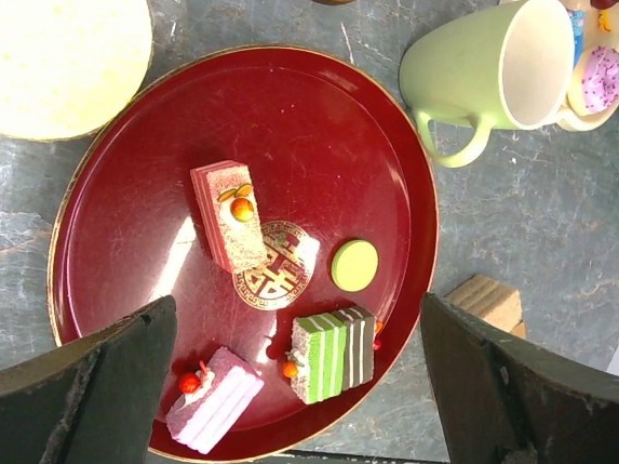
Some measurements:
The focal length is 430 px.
Q: If the pink slice seen at (215, 399) were moved across to the opposite side of the gripper, which way would it go in the image, right or left?
A: right
Q: Scanning the camera image from right to left, does the pink-and-orange cake slice seen at (228, 215) show up earlier than the gripper?
A: no
Q: Which is nearer the right edge of the frame, the pink slice seen at (215, 399) or the green macaron?
A: the green macaron
Q: Sweeping your gaze from the left side of the picture, which of the pink-and-orange cake slice seen at (228, 215) or the green macaron would you notice later?
A: the green macaron
